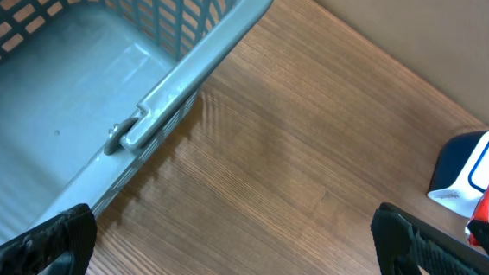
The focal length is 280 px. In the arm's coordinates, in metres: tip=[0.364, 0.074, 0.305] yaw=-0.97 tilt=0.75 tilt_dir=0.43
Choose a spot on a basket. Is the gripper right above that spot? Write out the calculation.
Basket: pixel (95, 41)
Spot straight below the gripper: (199, 204)
Gap right in the picture ≈ -0.161 m
Gap up in the picture ≈ 0.225 m
Picture right, in the arm's axes = (cos(yaw), sin(yaw)) = (cos(-0.97), sin(-0.97)) = (0.565, -0.825)
Picture up, in the arm's axes = (-sin(yaw), cos(yaw)) = (0.825, 0.565)
Move = gap right × picture right + gap up × picture up = -0.161 × (0.565, -0.825) + 0.225 × (0.825, 0.565) = (0.095, 0.260) m
Goal = tip + move = (0.364, 0.074) + (0.095, 0.260) = (0.459, 0.334) m
Distance to move = √(0.095² + 0.260²) = 0.277 m
Lined up (within 0.02 m)? 0.277 ≥ 0.02, so no
